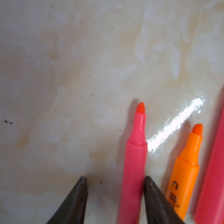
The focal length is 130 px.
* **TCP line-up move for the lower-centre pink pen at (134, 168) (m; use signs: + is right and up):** (0.014, 0.017)
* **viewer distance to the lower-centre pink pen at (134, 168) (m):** 0.085
